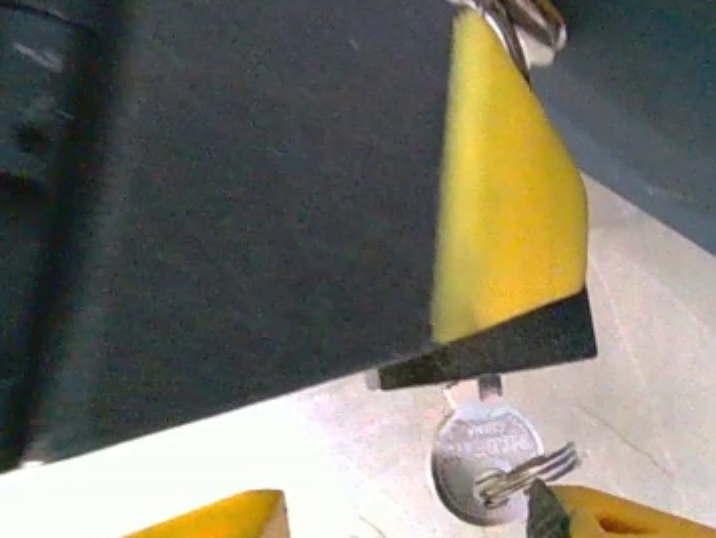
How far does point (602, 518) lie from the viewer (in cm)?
8.0

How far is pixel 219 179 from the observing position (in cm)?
6.7

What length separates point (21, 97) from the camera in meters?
0.07

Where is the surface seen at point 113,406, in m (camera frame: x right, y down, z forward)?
(-0.019, 0.011, 0.063)

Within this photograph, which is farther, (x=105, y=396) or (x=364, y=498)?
(x=364, y=498)

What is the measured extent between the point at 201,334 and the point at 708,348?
134 millimetres

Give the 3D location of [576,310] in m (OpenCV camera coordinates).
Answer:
(0.029, 0.006, 0.105)

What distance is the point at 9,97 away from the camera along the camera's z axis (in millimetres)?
67

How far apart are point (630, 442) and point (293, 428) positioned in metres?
0.08

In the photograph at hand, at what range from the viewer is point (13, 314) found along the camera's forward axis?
6.8cm

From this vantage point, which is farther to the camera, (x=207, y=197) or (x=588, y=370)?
(x=588, y=370)

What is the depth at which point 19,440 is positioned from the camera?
2.61 inches

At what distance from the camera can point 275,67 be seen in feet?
0.23

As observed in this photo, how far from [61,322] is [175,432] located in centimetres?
14.6

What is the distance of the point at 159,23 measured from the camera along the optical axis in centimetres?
6.7

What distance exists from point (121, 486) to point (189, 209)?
159 millimetres

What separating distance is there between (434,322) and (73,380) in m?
0.03

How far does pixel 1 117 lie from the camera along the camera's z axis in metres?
0.07

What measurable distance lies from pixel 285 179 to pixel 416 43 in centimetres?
2.0

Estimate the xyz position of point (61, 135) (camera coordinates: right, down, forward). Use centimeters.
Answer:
(-2.6, -1.2, 6.9)

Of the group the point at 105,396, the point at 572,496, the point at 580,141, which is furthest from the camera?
the point at 580,141

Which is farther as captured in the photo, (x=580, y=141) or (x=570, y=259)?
(x=580, y=141)

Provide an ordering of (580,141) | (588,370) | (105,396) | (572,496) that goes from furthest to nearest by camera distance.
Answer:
1. (588,370)
2. (580,141)
3. (572,496)
4. (105,396)
